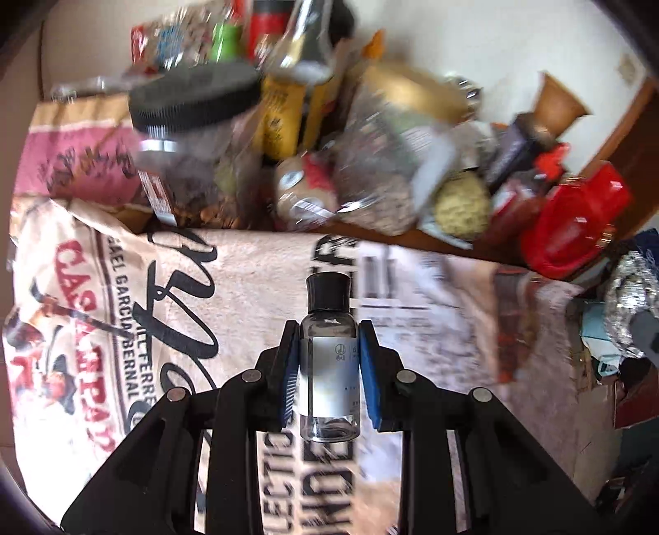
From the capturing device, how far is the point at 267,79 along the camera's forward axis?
179 mm

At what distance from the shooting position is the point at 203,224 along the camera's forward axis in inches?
7.16

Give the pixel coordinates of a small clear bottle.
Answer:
(327,370)

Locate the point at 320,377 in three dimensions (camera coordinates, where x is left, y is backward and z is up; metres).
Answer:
(0.004, -0.102, -0.048)

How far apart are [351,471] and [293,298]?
150mm

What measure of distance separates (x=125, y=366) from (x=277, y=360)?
0.164 m

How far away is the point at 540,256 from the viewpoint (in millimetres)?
239

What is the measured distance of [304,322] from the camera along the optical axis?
11.3 cm

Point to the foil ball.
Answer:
(630,304)

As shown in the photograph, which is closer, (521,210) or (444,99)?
(444,99)

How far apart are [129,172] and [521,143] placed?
1.449 feet

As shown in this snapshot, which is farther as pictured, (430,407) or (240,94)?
(240,94)

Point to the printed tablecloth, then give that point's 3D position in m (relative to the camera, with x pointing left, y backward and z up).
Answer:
[185, 296], at (0.121, -0.186, -0.026)

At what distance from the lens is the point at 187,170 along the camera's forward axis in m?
0.135

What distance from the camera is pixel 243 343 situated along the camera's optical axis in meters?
0.180

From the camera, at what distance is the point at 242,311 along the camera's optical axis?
0.191 m

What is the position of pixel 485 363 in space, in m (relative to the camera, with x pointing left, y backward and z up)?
(-0.158, -0.208, -0.100)

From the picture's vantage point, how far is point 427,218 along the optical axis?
0.280 m

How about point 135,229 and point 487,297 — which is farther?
point 487,297

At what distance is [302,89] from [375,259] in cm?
17.7
